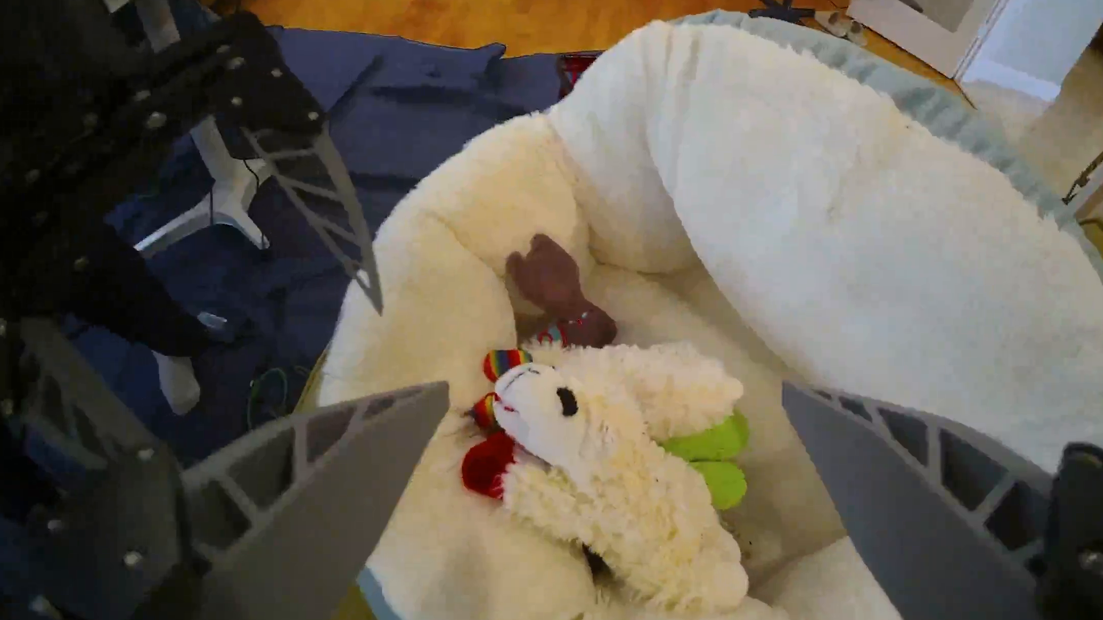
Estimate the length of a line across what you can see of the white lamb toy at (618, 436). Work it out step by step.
Physical span ~ 12.6 cm
Edges: (616, 347), (623, 584)
Apparent span = sqrt((623 - 616)**2 + (584 - 347)**2) = 237 px
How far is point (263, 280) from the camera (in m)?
1.211
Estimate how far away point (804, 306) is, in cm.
29.7
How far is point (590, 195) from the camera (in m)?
0.413
